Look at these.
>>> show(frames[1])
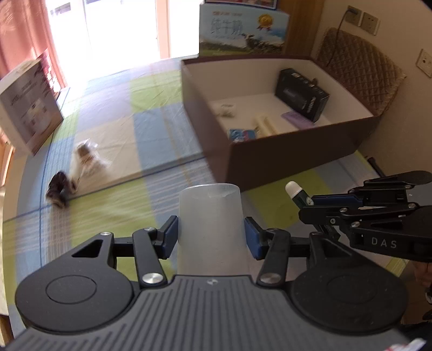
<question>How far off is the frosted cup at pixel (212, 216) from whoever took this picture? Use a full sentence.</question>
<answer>The frosted cup at pixel (212, 216) sits 13.5 cm from the camera.</answer>
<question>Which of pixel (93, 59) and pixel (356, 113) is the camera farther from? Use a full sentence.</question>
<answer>Comparing pixel (356, 113) and pixel (93, 59), the more distant object is pixel (93, 59).</answer>
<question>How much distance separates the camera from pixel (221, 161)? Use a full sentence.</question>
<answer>From the look of it, pixel (221, 161) is 25.7 cm from the camera.</answer>
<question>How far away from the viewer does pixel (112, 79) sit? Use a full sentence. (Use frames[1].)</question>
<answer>The distance from the camera to pixel (112, 79) comes out to 51.1 cm.</answer>
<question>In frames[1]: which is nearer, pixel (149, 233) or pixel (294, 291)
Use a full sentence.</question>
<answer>Of the two, pixel (149, 233) and pixel (294, 291), the one nearest the camera is pixel (294, 291).</answer>
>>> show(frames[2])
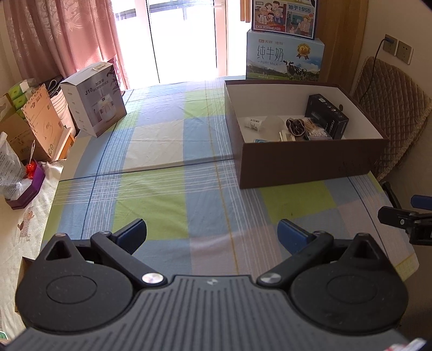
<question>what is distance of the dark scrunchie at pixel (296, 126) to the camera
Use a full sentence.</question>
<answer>The distance between the lens and the dark scrunchie at pixel (296, 126) is 44.6 cm.</answer>
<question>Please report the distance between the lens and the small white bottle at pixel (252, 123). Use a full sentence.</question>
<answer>The distance between the lens and the small white bottle at pixel (252, 123) is 49.0 cm.</answer>
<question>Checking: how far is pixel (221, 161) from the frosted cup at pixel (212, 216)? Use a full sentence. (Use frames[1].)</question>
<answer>Between pixel (221, 161) and the frosted cup at pixel (212, 216), the distance is 13.1 cm.</answer>
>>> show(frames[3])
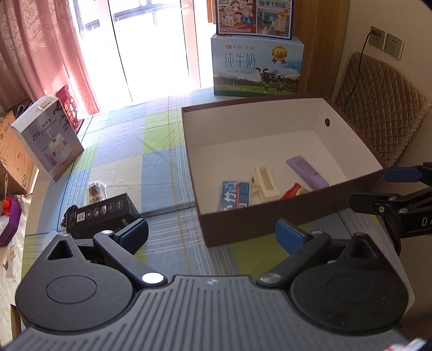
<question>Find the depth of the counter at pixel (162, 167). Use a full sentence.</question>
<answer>The counter at pixel (162, 167) appears at a camera distance of 43.8 cm.</answer>
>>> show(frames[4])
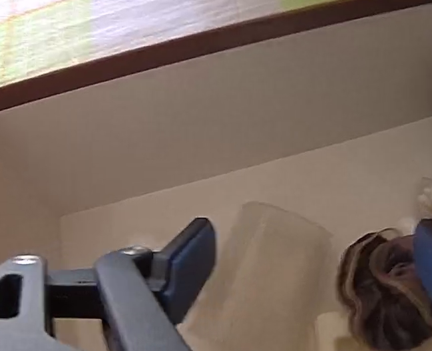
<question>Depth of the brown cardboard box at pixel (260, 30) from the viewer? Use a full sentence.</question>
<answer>The camera sees the brown cardboard box at pixel (260, 30) at a depth of 19.2 cm.</answer>
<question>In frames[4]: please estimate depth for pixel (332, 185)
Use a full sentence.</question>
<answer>The scene depth at pixel (332, 185) is 27.3 cm.</answer>
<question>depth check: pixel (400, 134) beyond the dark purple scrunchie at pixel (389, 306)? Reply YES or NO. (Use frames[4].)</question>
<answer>YES</answer>
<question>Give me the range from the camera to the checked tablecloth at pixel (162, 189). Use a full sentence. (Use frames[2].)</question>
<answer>The camera sees the checked tablecloth at pixel (162, 189) at a depth of 39.6 cm.</answer>
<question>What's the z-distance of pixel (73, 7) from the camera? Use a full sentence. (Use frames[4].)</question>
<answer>Seen from the camera, pixel (73, 7) lies at a depth of 37.9 cm.</answer>
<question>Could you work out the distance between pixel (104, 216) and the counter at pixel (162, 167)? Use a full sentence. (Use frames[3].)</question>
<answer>Pixel (104, 216) and the counter at pixel (162, 167) sit about 18.7 cm from each other.</answer>
